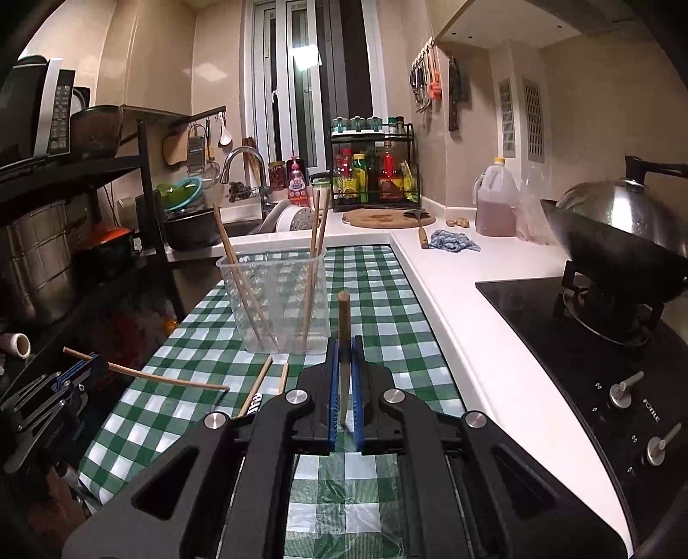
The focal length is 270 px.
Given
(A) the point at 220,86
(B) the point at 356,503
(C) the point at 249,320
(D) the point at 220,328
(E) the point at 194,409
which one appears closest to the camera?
(B) the point at 356,503

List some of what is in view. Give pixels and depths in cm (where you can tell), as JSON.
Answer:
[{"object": "container", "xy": [275, 301], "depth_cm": 35.7}, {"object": "wok", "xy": [622, 236]}, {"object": "white counter", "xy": [495, 344], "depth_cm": 28.6}, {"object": "black hob", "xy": [581, 327]}, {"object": "oil jug", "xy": [497, 202], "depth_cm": 67.2}]

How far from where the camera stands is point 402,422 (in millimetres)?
70

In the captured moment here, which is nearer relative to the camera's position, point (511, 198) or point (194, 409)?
point (194, 409)

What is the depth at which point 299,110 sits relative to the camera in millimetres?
1213

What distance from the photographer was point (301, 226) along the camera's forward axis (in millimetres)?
983

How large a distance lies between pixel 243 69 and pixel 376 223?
47.81 inches

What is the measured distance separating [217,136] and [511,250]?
144.0 centimetres

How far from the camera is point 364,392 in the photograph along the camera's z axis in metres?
0.084

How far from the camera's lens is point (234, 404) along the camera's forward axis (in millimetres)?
294

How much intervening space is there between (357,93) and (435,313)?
1.315m

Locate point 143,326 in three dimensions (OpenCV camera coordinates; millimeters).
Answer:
(-759, 171, 781)

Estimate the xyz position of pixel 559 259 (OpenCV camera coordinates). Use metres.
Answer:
(0.577, -0.059, 0.530)

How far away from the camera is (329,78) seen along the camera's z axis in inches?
44.17

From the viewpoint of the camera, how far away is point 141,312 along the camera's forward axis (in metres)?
0.797

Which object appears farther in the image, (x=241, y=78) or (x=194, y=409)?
(x=241, y=78)

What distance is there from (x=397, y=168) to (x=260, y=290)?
968 millimetres

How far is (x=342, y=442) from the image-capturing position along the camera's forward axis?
24.6 centimetres
